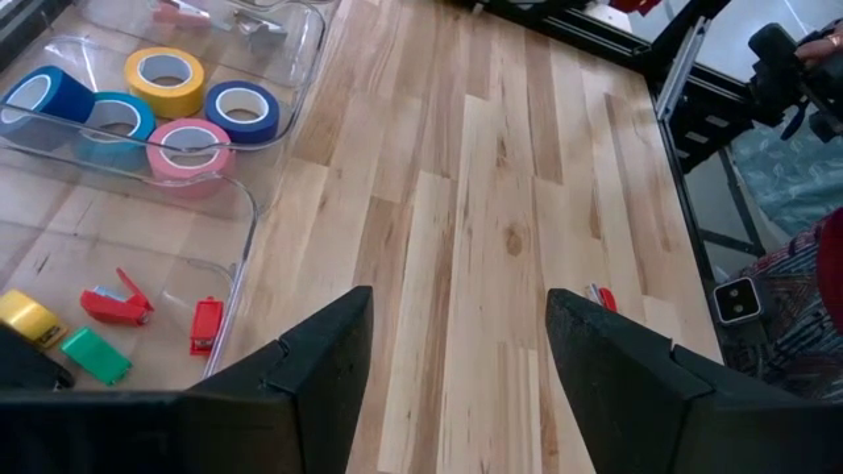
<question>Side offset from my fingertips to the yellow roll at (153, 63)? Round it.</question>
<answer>Left: 25 cm.</answer>
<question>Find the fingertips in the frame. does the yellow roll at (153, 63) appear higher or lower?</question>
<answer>Higher.</answer>
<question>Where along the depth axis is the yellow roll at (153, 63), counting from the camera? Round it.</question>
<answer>37 cm.</answer>
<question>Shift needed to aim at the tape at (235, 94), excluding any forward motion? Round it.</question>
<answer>Left: 18 cm; up: 5 cm.</answer>
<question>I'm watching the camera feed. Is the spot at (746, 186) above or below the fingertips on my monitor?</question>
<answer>Above.</answer>
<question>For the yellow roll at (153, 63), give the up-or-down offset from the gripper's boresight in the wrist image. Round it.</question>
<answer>Up: 7 cm.</answer>
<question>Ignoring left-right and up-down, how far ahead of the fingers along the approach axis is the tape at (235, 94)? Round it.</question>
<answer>31 cm.</answer>
